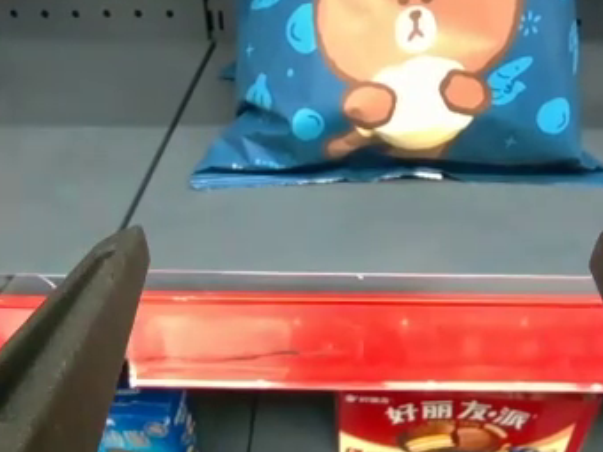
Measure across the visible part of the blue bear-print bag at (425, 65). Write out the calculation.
Actual size ~ 16.0 cm
Edge pixels: (237, 67), (579, 64)
Size in the image = sqrt((579 - 237)**2 + (67 - 64)**2) = 342 px
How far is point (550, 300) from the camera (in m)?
0.230
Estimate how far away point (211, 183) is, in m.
0.284
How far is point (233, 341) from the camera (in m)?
0.234
